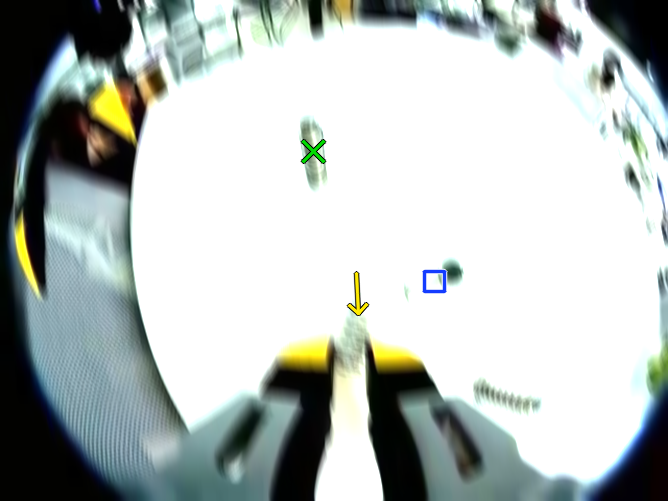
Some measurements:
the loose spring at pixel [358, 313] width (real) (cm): 1.6
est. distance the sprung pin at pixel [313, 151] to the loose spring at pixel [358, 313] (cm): 10.3
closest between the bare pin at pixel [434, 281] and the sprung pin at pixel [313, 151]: bare pin
